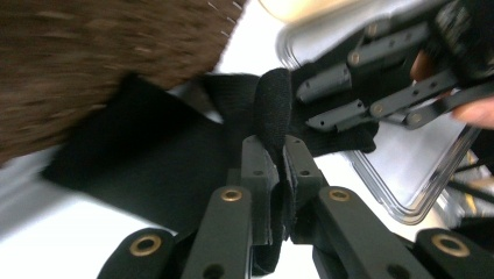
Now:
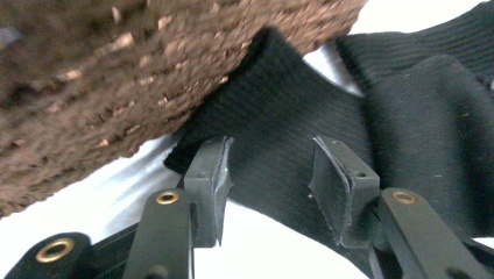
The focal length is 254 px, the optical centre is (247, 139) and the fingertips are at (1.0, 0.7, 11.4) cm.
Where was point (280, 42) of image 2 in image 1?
[143, 82]
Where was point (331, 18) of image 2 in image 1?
[191, 62]
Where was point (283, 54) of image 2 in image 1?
[148, 90]
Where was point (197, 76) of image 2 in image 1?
[70, 105]
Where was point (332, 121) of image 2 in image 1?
[193, 141]
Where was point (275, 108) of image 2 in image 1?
[145, 131]
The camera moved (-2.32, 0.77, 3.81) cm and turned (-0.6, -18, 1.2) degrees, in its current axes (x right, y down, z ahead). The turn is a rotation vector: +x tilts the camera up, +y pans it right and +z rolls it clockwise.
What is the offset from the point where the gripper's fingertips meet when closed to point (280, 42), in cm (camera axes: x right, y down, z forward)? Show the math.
In image 1: (143, 82)
Lens distortion: small
Corrected for the turn = (143, 82) rotated by (0.6, 18, -1.2) degrees = (227, 85)
Parallax in x = 227 - 280 = -53 px
Pixels from centre = 227 - 247 = -20 px
Depth = (focal length × move right - pixels from centre × move ahead) / parallax = (254 × (-2.32) - (-20) × 3.81) / (-53) = (-589.28 - (-76.2)) / (-53) = -513.08 / (-53) = 9.7 cm
Right of the camera = (x - centre x) × depth / focal length = (280 - 247) × 9.7 / 254 = 1.3 cm
Down from the camera = (y - centre y) × depth / focal length = (42 - 139) × 9.7 / 254 = -3.7 cm
From the fingertips = (right, down, depth) - fingertips = (1.3, -3.7, 9.7) - (1.0, 0.7, 11.4) = (0.3, -4.4, -1.7) cm
Would the fingertips close on that exact spot? no
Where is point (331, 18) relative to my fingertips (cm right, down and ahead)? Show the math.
In image 1: (191, 62)
Lens distortion: small
Corrected for the turn = (191, 62) rotated by (0.6, 18, -1.2) degrees = (270, 61)
Parallax in x = 270 - 331 = -61 px
Pixels from centre = 270 - 247 = 23 px
Depth = (focal length × move right - pixels from centre × move ahead) / parallax = (254 × (-2.32) - 23 × 3.81) / (-61) = (-589.28 - 87.63) / (-61) = -676.91 / (-61) = 11.1 cm
Right of the camera = (x - centre x) × depth / focal length = (331 - 247) × 11.1 / 254 = 3.7 cm
Down from the camera = (y - centre y) × depth / focal length = (18 - 139) × 11.1 / 254 = -5.3 cm
From the fingertips = (right, down, depth) - fingertips = (3.7, -5.3, 11.1) - (1.0, 0.7, 11.4) = (2.7, -6.0, -0.3) cm
Would the fingertips close on that exact spot? no
